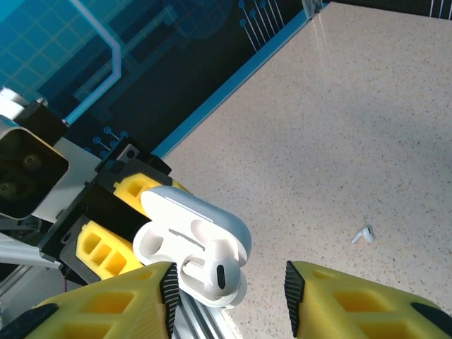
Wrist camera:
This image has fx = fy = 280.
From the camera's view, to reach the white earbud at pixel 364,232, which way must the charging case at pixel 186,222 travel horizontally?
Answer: Right
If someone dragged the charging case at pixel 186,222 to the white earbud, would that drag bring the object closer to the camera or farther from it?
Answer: Farther
